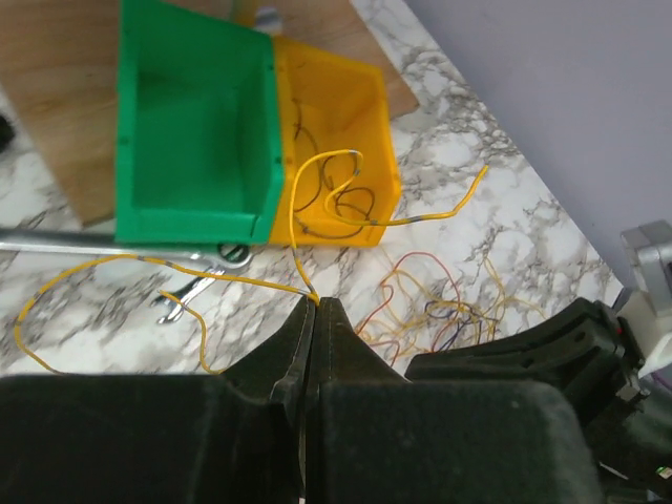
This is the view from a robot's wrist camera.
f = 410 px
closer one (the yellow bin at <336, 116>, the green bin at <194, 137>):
green bin
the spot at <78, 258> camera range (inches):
12.7
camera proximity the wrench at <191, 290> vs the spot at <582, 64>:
wrench at <191, 290>
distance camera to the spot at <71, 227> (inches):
12.9
